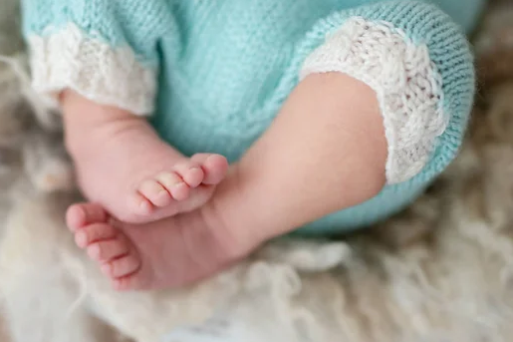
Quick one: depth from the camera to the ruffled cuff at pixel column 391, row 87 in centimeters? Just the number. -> 41.3
